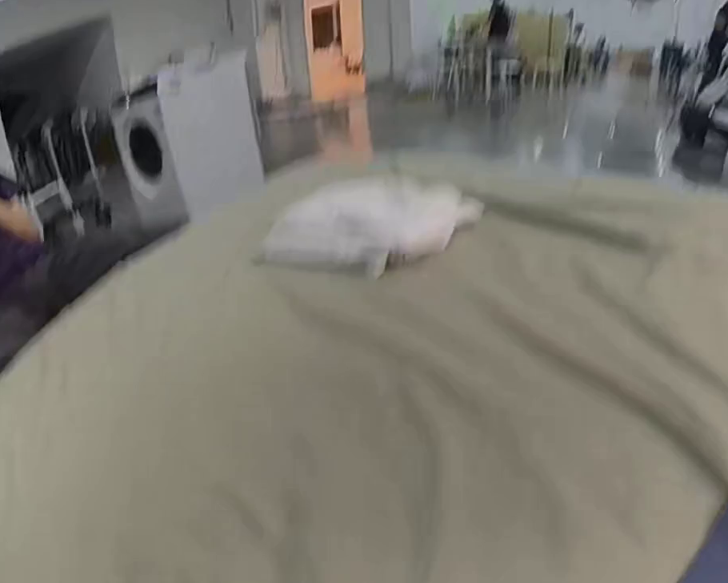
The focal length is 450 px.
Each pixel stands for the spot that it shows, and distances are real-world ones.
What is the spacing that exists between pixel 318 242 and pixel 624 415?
0.432 m

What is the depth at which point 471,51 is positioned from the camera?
5502 millimetres

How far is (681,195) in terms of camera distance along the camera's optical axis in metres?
0.687

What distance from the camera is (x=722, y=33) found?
2680 mm

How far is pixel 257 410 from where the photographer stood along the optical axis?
37.2cm

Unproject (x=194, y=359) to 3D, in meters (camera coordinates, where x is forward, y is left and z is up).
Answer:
(0.463, 0.179, -0.060)

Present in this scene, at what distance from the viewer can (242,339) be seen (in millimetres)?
469

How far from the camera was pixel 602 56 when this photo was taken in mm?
5143

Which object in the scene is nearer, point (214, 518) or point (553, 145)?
point (214, 518)

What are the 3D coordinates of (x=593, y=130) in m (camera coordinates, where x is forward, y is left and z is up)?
(3.401, -1.783, 1.454)

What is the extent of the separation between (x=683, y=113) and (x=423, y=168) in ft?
11.196

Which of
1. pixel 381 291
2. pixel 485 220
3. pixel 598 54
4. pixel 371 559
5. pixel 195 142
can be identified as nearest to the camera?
pixel 371 559

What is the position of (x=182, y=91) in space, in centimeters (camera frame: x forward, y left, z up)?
(208.6, 94.1, 99.6)

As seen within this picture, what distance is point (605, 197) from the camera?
684mm

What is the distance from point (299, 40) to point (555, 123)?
470.4 cm

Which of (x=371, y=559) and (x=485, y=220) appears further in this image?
(x=485, y=220)

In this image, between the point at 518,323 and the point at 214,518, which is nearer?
the point at 214,518

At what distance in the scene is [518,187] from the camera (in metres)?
0.741

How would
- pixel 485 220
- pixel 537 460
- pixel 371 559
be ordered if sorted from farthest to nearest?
pixel 485 220 → pixel 537 460 → pixel 371 559

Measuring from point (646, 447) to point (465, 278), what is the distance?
0.278m

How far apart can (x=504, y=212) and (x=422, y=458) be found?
1.500ft

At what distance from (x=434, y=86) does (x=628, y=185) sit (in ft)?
18.743

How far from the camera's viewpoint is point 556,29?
5.259 meters
